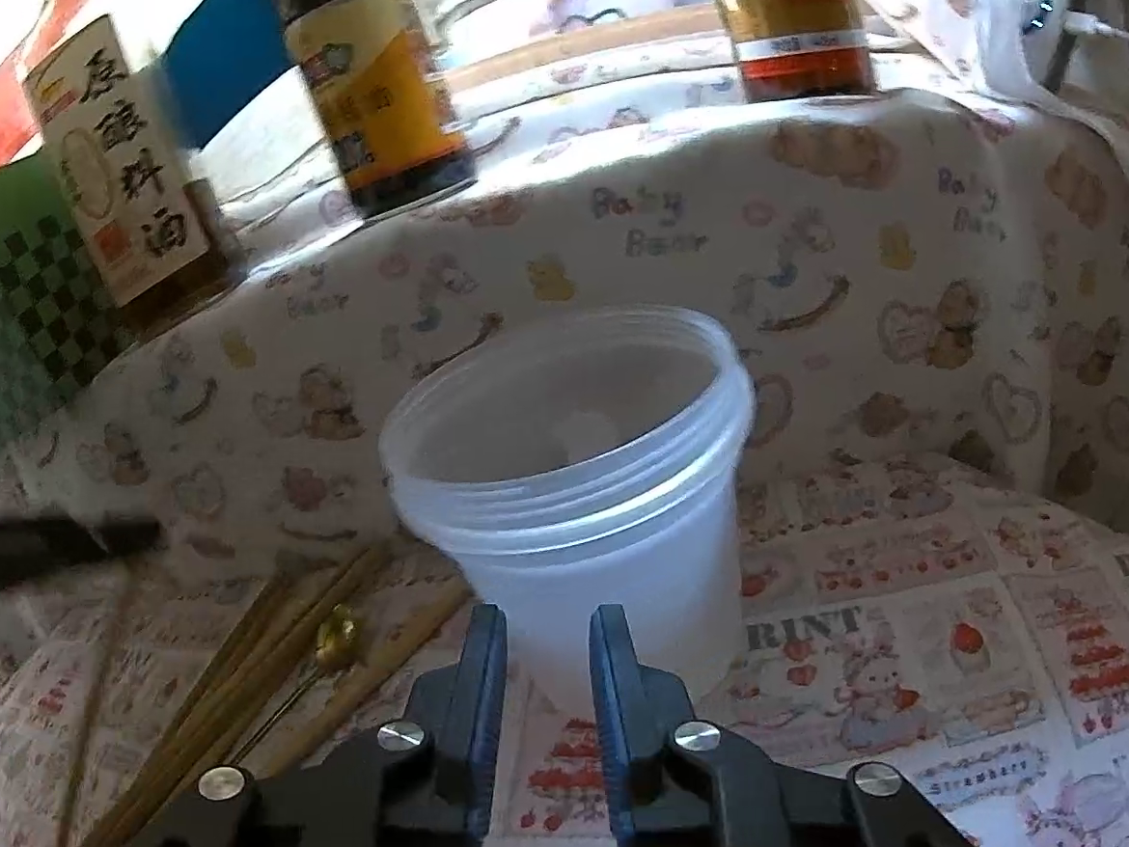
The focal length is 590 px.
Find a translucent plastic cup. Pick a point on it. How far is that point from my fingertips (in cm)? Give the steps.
Where the fingertips would meet: pixel (551, 632), depth ~ 12.9 cm
Translucent plastic cup: pixel (646, 408), depth ~ 18.4 cm
Ahead = object depth - fingertip depth = 18.4 - 12.9 = 5.5 cm
Right of the fingertips ~ 3.0 cm
Down from the fingertips ~ -5.6 cm
Distance = sqrt(ahead**2 + right**2 + down**2) = sqrt(5.5**2 + 3.0**2 + (-5.6)**2) = 8.4 cm
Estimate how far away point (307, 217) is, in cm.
29.9
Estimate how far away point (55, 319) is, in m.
0.215
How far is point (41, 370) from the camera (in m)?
0.209
